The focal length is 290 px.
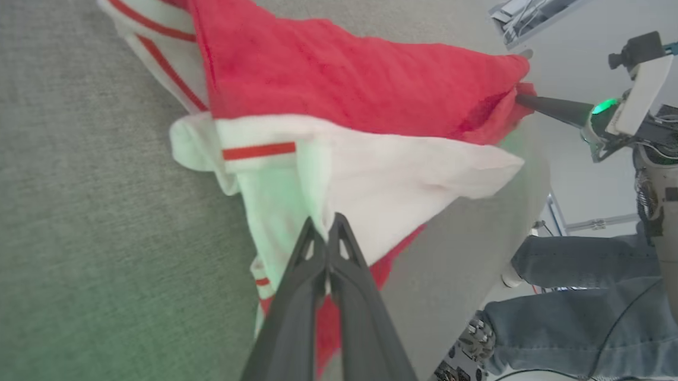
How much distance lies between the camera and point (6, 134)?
0.081 m

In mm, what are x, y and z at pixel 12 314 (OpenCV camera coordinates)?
(-93, 36, 77)

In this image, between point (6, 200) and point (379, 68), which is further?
point (379, 68)

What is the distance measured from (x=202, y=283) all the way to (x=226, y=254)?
0.013 meters

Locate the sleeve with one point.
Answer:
[380,169]

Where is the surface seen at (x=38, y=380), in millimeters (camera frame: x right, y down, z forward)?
(-86, 55, 78)

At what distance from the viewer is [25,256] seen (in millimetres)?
80

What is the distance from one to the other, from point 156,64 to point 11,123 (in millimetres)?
49

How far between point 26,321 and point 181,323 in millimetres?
43

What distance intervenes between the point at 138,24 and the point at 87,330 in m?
0.106

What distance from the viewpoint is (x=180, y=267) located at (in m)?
0.104

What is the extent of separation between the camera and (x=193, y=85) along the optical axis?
0.112 meters

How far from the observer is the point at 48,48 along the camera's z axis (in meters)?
0.090

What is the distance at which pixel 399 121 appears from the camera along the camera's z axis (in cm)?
19.4

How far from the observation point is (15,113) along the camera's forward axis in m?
0.083

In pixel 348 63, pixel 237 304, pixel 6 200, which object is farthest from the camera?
pixel 348 63

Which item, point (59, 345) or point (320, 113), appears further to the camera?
point (320, 113)

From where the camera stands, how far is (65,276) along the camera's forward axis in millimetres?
85
